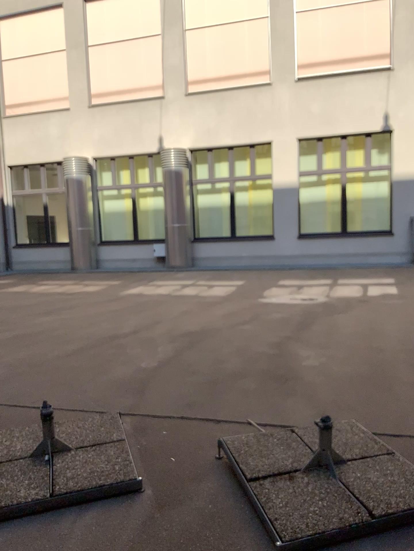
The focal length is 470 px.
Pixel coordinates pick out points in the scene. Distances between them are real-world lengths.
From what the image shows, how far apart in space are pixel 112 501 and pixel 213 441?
28.1 inches

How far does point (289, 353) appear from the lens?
4621 mm

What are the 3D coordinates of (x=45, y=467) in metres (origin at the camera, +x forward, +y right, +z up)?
(2.39, -0.83, -0.99)

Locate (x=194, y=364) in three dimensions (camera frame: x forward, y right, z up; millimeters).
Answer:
(4387, -130, -848)

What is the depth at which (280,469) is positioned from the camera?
2.28 metres

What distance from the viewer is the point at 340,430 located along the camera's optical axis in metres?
2.61

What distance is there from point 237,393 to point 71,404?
1.23 meters

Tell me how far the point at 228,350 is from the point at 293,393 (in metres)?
1.40

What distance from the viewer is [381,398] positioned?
3.34m

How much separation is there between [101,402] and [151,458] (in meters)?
1.00

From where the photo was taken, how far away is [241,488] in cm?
226

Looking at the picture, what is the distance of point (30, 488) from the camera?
2.25 meters

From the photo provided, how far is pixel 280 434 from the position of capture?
8.52ft

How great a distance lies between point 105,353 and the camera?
4.80 meters

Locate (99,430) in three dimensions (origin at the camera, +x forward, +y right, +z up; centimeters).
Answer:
(274, -64, -92)

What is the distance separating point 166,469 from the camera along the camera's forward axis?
247 centimetres
